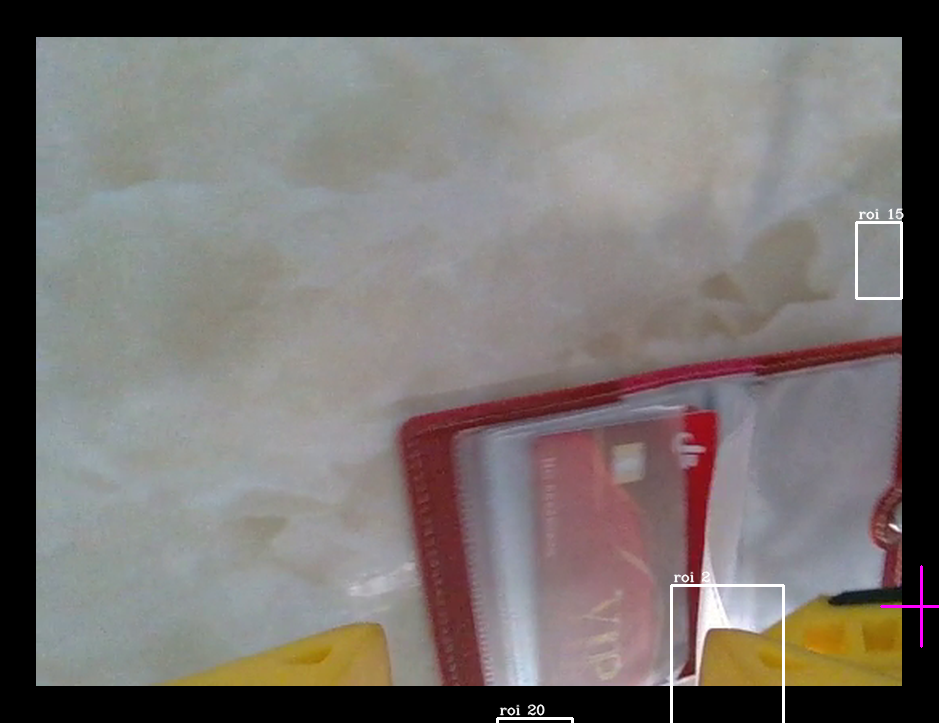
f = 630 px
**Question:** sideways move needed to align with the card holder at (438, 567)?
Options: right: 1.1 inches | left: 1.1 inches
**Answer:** left: 1.1 inches

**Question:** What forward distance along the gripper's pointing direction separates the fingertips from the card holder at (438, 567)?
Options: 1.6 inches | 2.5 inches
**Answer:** 2.5 inches

